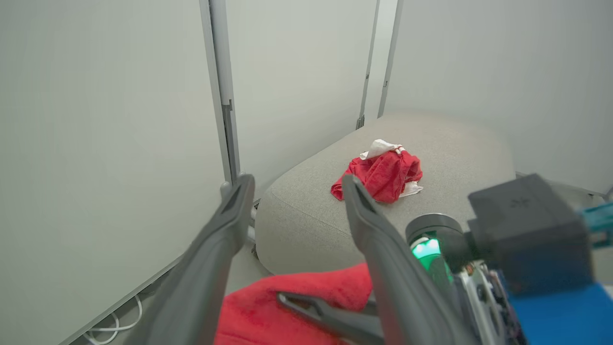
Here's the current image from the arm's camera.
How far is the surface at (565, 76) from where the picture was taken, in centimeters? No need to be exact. 95 centimeters
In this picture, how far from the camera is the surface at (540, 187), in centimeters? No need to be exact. 8 centimeters
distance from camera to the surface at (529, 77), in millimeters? 1028 millimeters
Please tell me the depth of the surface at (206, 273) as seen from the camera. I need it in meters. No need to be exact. 0.06 meters
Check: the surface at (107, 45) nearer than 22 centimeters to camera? no
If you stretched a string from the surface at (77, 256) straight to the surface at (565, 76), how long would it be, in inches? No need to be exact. 70 inches
